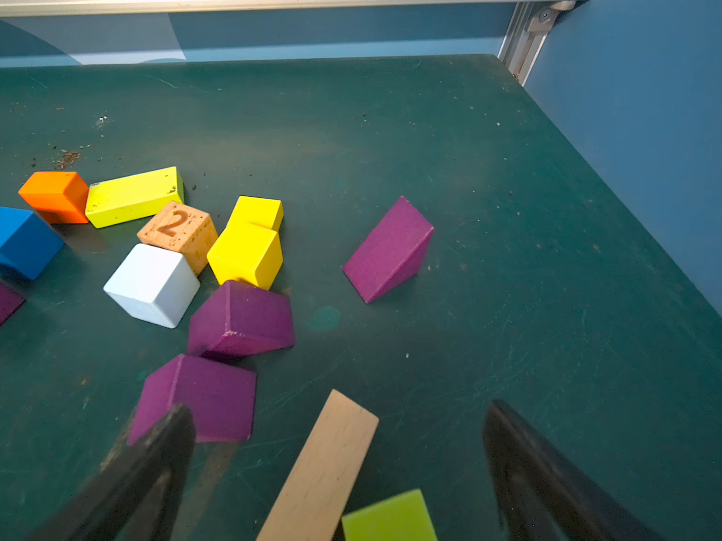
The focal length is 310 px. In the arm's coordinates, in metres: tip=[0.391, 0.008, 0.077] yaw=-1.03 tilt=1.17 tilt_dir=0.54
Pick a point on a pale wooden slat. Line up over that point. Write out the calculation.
Pale wooden slat: pixel (319, 466)
Going straight down, the gripper lands at: (330, 457)
Gap right in the image: about -0.004 m
Gap up in the image: about -0.003 m
Image right, in the arm's axes = (cos(yaw), sin(yaw)) = (cos(-1.03), sin(-1.03)) = (0.515, -0.857)
Image up, in the arm's axes = (-sin(yaw), cos(yaw)) = (0.857, 0.515)
Move = gap right * image right + gap up * image up = -0.004 * (0.515, -0.857) + (-0.003) * (0.857, 0.515) = (-0.005, 0.002) m
Goal = tip + move = (0.391, 0.008) + (-0.005, 0.002) = (0.386, 0.010) m
Distance to move = sqrt((-0.005)^2 + 0.002^2) = 0.005 m
Already lined up (within 0.02 m)? 0.005 < 0.02, so yes
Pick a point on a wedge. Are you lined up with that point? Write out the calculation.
Wedge: pixel (387, 250)
Going straight down, the gripper lands at: (330, 457)
Gap right in the image: about 0.033 m
Gap up in the image: about 0.098 m
Image right, in the arm's axes = (cos(yaw), sin(yaw)) = (cos(-1.03), sin(-1.03)) = (0.515, -0.857)
Image up, in the arm's axes = (-sin(yaw), cos(yaw)) = (0.857, 0.515)
Move = gap right * image right + gap up * image up = 0.033 * (0.515, -0.857) + 0.098 * (0.857, 0.515) = (0.101, 0.022) m
Goal = tip + move = (0.391, 0.008) + (0.101, 0.022) = (0.492, 0.030) m
Distance to move = sqrt(0.101^2 + 0.022^2) = 0.103 m
Lined up (within 0.02 m)? 0.103 >= 0.02, so no
